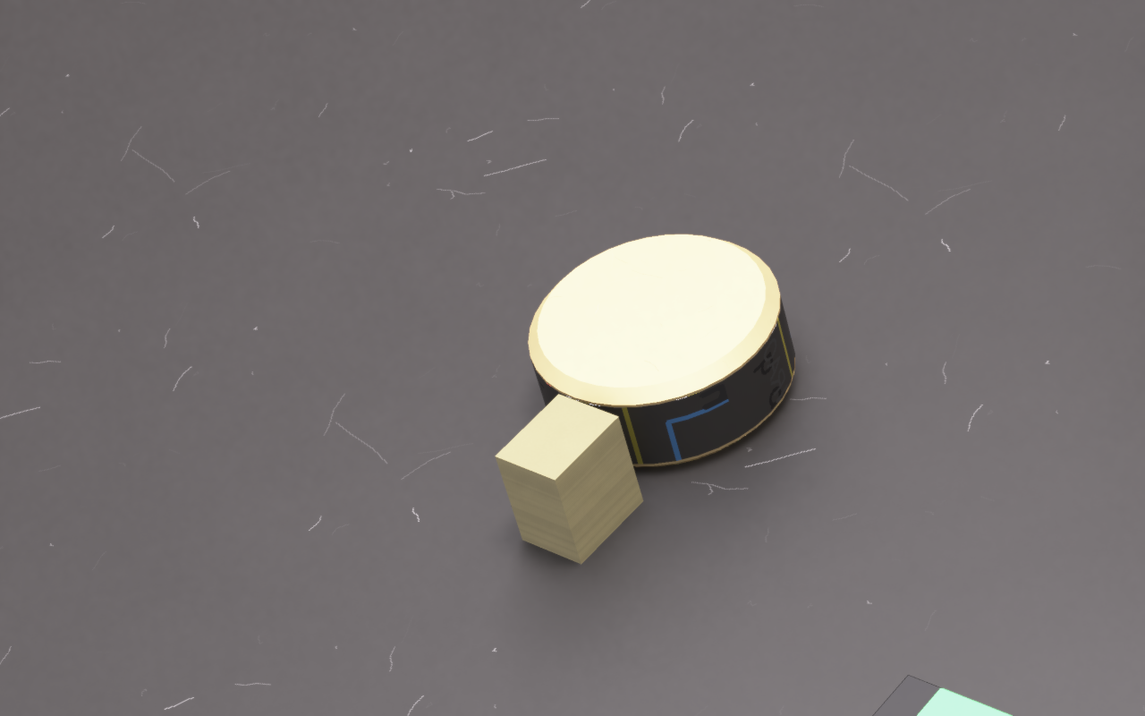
What's the camera's distance to the can at <668, 344>?
1180 millimeters

Which one is closer up, pixel <63, 286> or the block at <570, 478>?
the block at <570, 478>

how far is pixel <894, 692> from the block at <570, 478> in real life
146 millimeters

